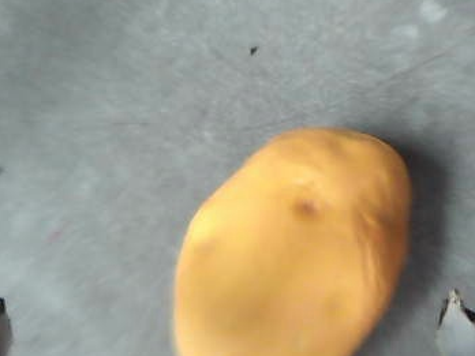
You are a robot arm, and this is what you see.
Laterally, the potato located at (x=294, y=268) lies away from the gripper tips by 1.9 cm to the right.
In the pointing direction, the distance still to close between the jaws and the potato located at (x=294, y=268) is 3.4 cm.
